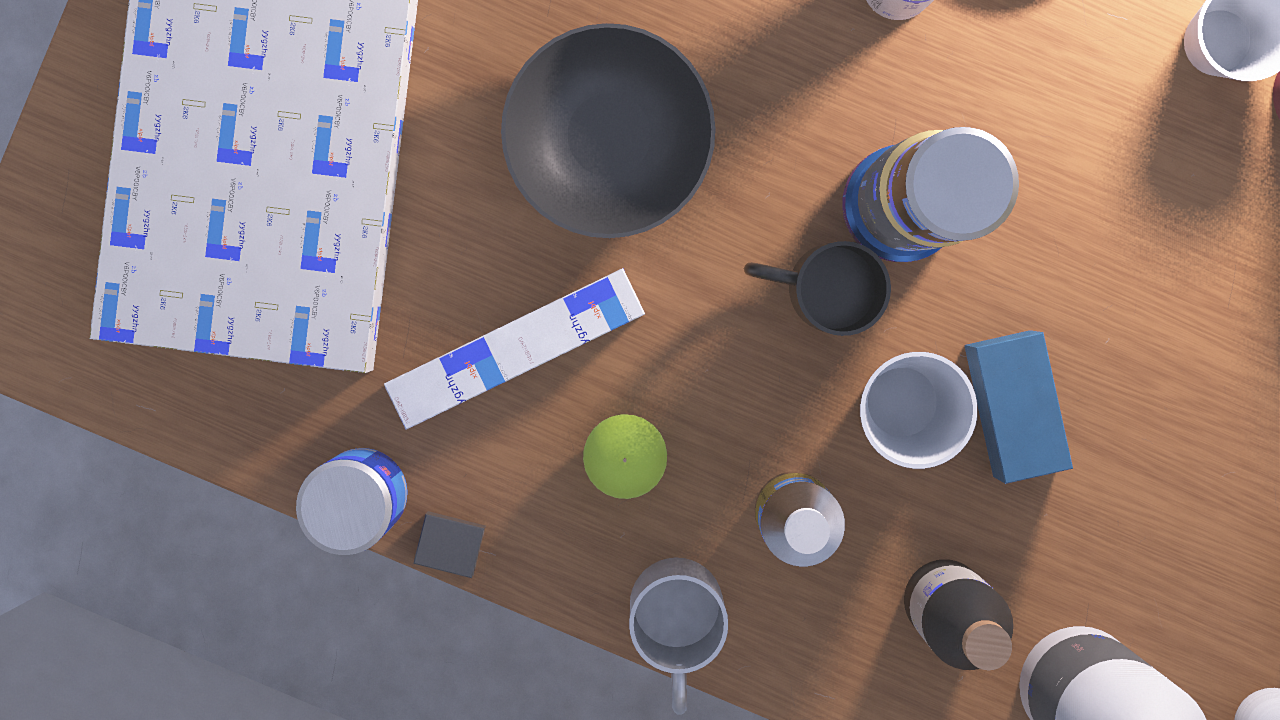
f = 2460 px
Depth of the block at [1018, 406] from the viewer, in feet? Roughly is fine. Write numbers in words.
six feet

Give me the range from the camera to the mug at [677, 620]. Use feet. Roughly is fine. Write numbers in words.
six feet

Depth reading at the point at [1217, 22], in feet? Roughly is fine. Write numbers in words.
six feet

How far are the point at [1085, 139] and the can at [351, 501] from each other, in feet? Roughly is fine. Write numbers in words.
two feet

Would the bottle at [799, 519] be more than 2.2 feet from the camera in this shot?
yes

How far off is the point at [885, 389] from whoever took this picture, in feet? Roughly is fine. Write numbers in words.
six feet

